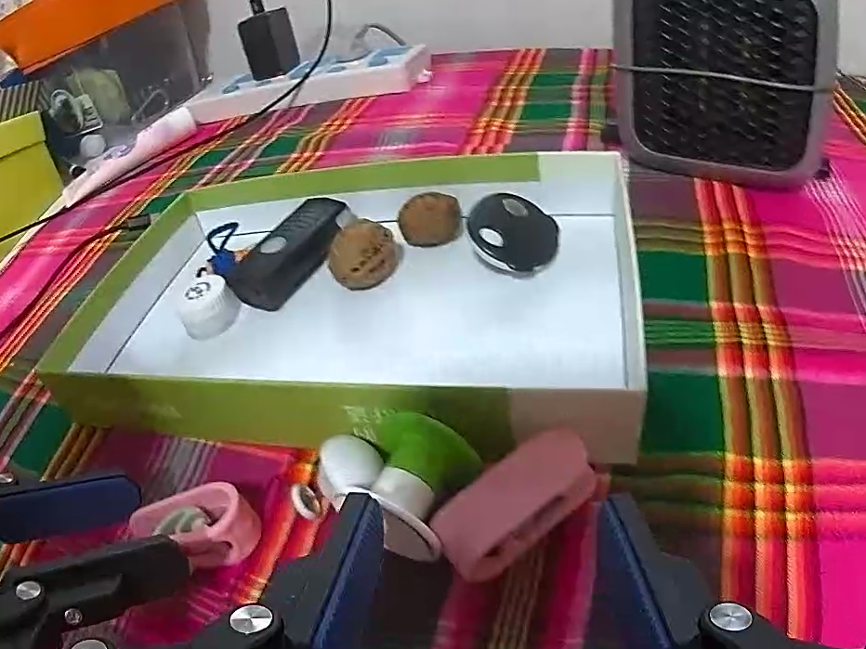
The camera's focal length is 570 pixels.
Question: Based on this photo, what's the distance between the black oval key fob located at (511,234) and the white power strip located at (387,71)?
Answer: 29.4 cm

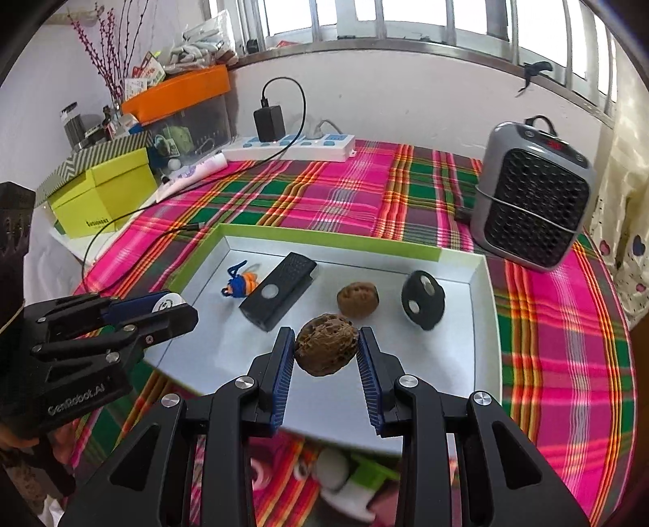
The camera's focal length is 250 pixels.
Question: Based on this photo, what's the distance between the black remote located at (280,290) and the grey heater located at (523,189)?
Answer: 21.7 cm

